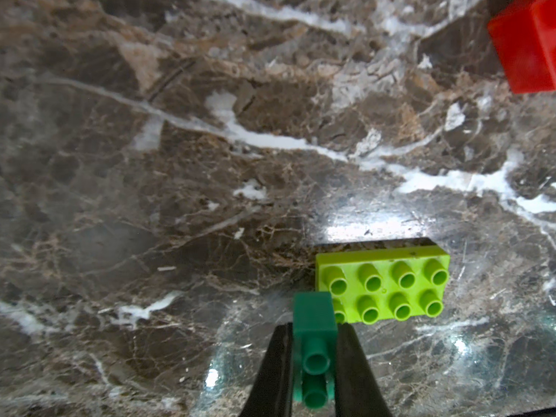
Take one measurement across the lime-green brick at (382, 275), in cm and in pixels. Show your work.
Real span ≈ 3.3 cm
Edges: (381, 250), (386, 319)
Apparent span = √((386 − 381)² + (319 − 250)²) = 69 px
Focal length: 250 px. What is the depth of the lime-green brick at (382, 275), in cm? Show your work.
Distance from the camera = focal length × real span / apparent span = 250 × 3.3 / 69 = 12.0 cm
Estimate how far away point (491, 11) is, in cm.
9.9
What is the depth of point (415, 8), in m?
0.094
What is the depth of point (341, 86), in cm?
9.8
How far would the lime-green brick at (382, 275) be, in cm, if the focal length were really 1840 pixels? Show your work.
Distance from the camera = focal length × real span / apparent span = 1840 × 3.3 / 69 = 88.0 cm
